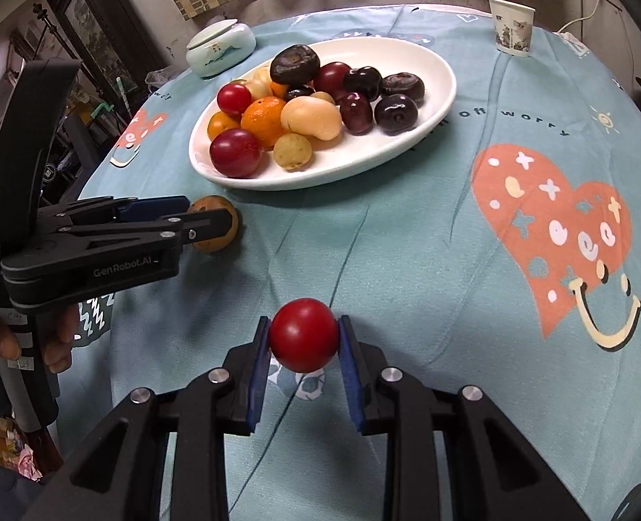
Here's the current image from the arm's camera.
In this image, the depth of the surface at (230, 254) is roughly 7.2 inches.
Measured point to point, the surface at (254, 360) and the surface at (230, 254) are 4.4 inches apart.
Along the camera's viewing axis, the surface at (475, 175) is 6.2 inches out.
Going straight from the surface at (153, 156) to the surface at (475, 175) covers 14.3 inches.
